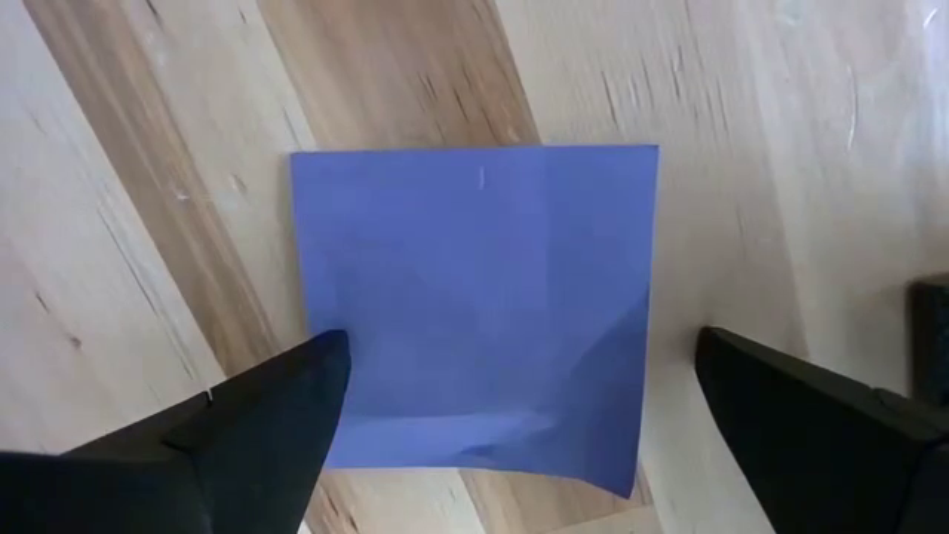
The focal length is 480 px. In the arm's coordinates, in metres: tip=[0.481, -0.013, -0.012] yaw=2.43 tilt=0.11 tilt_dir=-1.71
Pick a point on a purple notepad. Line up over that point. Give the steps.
Purple notepad: pixel (475, 303)
Spot straight below the gripper: (530, 351)
Offset right in the image ≈ -0.012 m
Offset up in the image ≈ 0.014 m
Image right, in the arm's axes = (cos(yaw), sin(yaw)) = (cos(2.43), sin(2.43)) = (-0.757, 0.653)
Image up, in the arm's axes = (-sin(yaw), cos(yaw)) = (-0.653, -0.757)
Move = offset right × image right + offset up × image up = -0.012 × (-0.757, 0.653) + 0.014 × (-0.653, -0.757) = (0.000, -0.018) m
Target = tip + move = (0.481, -0.013) + (0.000, -0.018) = (0.481, -0.031) m
Length of the move = √(0.000² + (-0.018)²) = 0.018 m
Lined up to begin with (within 0.02 m)? 0.018 < 0.02, so yes
